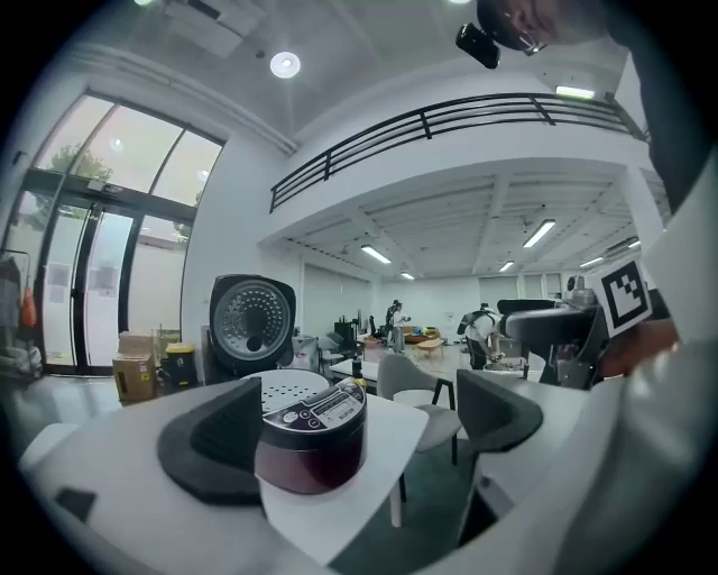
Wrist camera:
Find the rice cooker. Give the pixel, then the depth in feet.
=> (x=312, y=439), 0.6 ft
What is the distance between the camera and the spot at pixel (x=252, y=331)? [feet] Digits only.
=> 1.4
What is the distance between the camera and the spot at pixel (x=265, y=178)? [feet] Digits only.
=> 9.7
